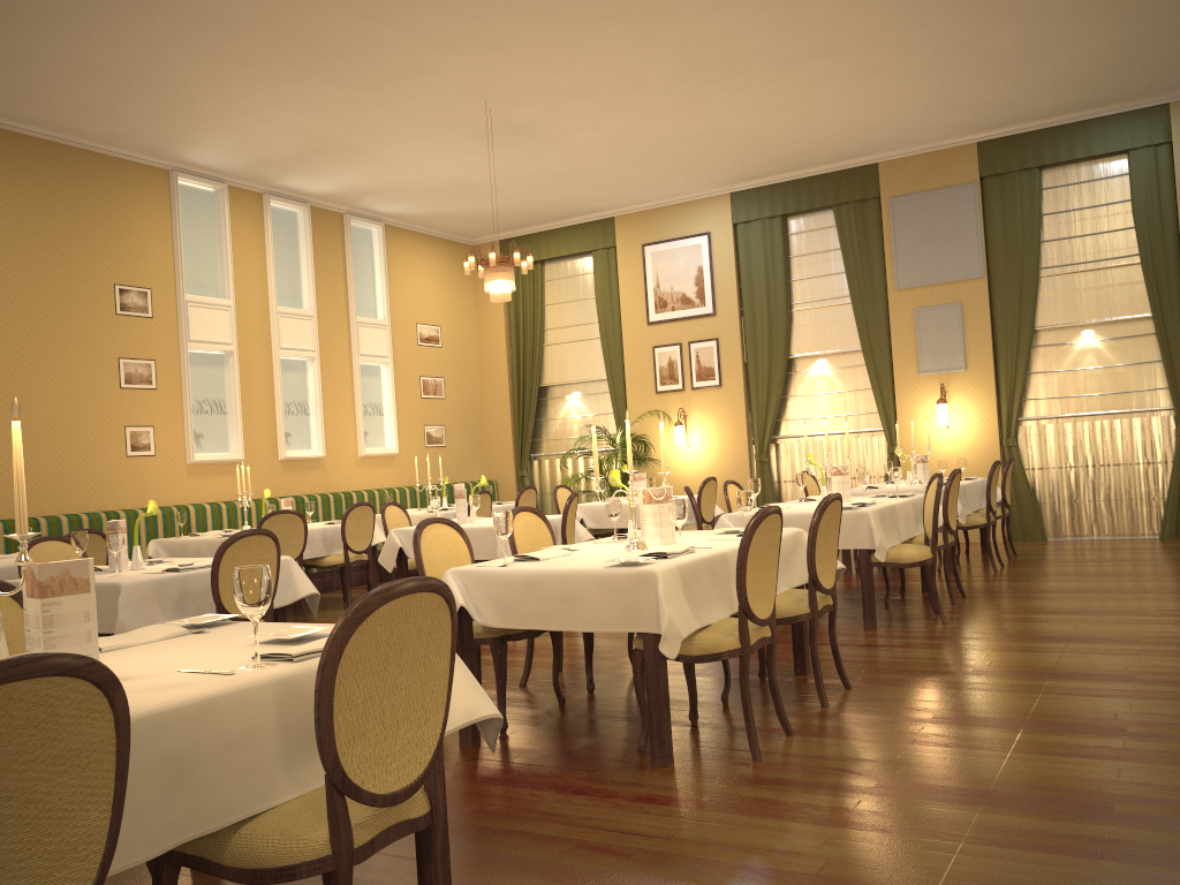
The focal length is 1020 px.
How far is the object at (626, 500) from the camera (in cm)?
491.0
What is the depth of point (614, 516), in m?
5.23
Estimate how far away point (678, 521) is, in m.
4.45
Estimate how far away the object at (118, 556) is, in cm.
519.2
